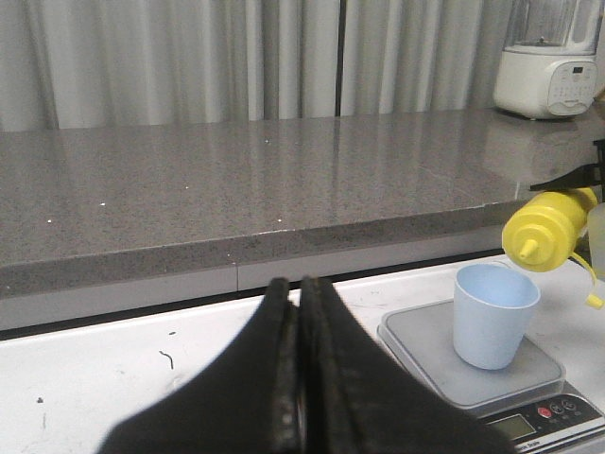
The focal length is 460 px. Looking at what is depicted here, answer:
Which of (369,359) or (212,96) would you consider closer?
(369,359)

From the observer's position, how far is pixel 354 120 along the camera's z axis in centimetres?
121.1

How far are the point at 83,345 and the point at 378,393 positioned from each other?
21.79 inches

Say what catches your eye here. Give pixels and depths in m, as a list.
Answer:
- cup [492, 315]: 0.419 m
- scale [473, 373]: 0.454 m
- bottle [544, 230]: 0.440 m
- white appliance [554, 66]: 1.142 m

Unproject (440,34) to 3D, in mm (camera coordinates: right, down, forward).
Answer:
(374, -468, 1275)

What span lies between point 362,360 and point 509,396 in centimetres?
42.2

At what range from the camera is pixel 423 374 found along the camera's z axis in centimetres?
45.4

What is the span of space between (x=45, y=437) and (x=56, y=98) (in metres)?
0.838

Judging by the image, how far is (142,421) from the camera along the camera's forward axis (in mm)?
61

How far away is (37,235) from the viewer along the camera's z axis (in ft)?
1.912

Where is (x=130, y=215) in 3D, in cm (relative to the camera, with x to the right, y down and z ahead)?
(-23.8, 1.3, 64.3)

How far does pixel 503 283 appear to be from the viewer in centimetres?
46.8

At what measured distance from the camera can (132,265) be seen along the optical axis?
56.1 cm

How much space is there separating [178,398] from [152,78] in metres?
1.118

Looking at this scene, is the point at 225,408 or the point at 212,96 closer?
the point at 225,408

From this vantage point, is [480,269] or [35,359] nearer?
[480,269]

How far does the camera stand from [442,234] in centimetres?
68.8

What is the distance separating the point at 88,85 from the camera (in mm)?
1060
